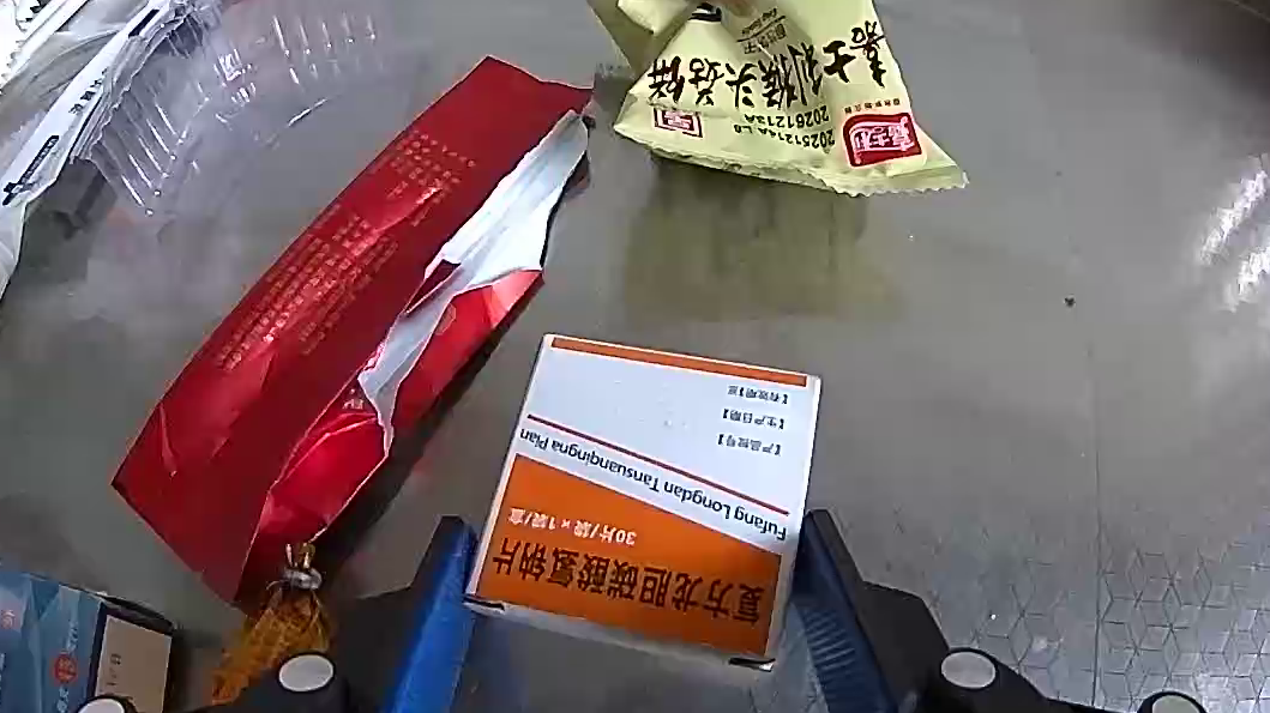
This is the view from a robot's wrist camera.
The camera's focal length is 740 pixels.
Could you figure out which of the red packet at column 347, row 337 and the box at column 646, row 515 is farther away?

red packet

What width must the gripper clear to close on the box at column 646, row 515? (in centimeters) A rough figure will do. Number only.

5

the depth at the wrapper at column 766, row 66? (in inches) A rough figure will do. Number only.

6

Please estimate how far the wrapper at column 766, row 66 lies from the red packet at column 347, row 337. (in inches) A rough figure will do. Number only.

4

